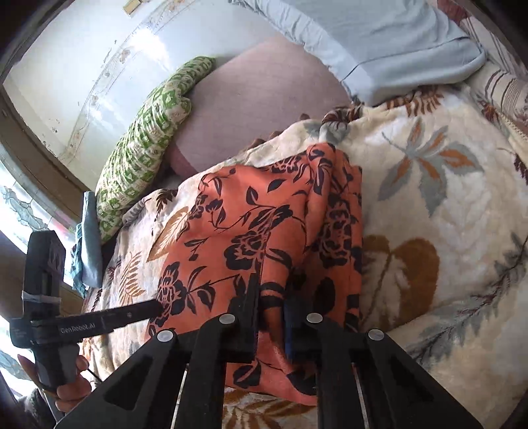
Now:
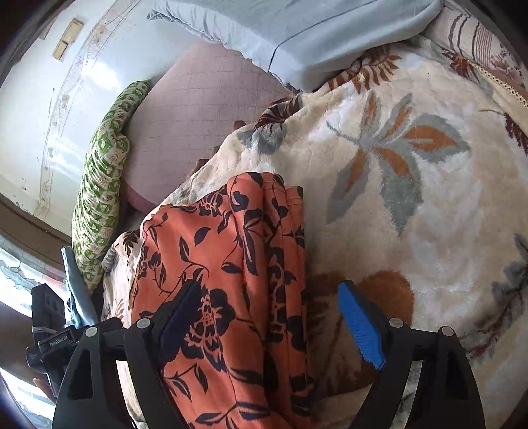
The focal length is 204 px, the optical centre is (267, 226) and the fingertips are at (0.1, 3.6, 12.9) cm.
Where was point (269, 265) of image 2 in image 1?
[339, 209]
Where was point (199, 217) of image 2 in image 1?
[272, 173]
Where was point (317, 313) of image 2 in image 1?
[365, 265]
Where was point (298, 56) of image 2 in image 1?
[373, 76]
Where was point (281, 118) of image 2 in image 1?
[344, 121]
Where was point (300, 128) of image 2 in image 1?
[360, 131]
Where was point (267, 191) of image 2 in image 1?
[339, 161]
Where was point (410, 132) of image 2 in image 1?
[443, 152]
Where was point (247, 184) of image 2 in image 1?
[326, 148]
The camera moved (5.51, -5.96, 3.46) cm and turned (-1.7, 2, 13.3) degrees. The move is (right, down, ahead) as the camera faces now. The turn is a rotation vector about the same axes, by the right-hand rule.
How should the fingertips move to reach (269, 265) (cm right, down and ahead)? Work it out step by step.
Same point in image 1: (339, 209)
Lens distortion: small
With the camera's turn undone = (339, 209) rotated by (1.7, -2, -13.3) degrees = (325, 188)
Disparity in y = 188 − 265 = -77 px
Pixels from centre = 188 − 226 = -38 px
Depth = (focal length × move down − pixels from centre × move ahead) ÷ disparity = (204 × (-5.96) − (-38) × 3.46) ÷ (-77) = (-1215.84 − (-131.48)) ÷ (-77) = -1084.36 ÷ (-77) = 14.1 cm
Right of the camera = (x − centre x) × depth ÷ focal length = (269 − 267) × 14.1 ÷ 204 = 0.1 cm
Down from the camera = (y − centre y) × depth ÷ focal length = (265 − 226) × 14.1 ÷ 204 = 2.7 cm
Offset = (right, down, depth) − fingertips = (0.1, 2.7, 14.1) − (0.1, 3.6, 12.9) = (0.0, -0.9, 1.2) cm
Would the fingertips close on that exact spot? maybe
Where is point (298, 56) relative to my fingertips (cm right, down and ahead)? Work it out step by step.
Same point in image 1: (373, 76)
Lens distortion: too large to triangulate
Estimated depth ≈ 16.5 cm
Right of the camera ≈ 3.4 cm
Down from the camera ≈ -18.7 cm
Offset = (right, down, depth) − fingertips = (3.4, -18.7, 16.5) − (0.1, 3.6, 12.9) = (3.3, -22.3, 3.6) cm
Would the fingertips close on that exact spot? no
